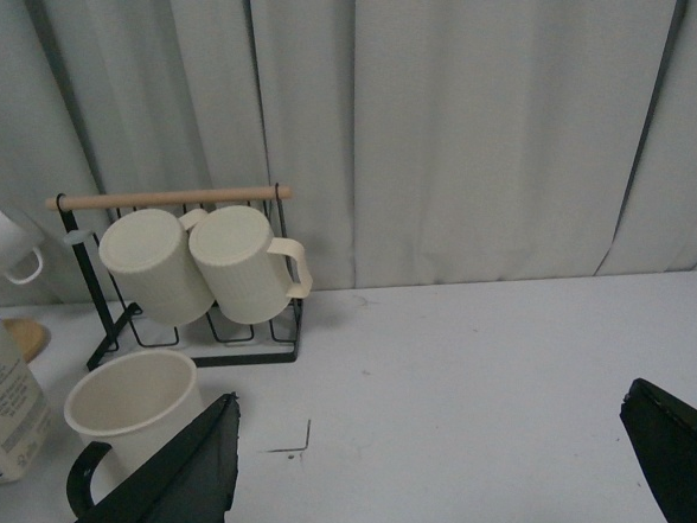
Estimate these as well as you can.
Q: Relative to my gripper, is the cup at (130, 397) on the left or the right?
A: Left, that's it.
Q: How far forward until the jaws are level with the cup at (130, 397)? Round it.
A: Looks like 23 centimetres.
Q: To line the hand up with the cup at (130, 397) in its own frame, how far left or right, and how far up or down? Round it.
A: You'd move 22 centimetres left and 21 centimetres down.
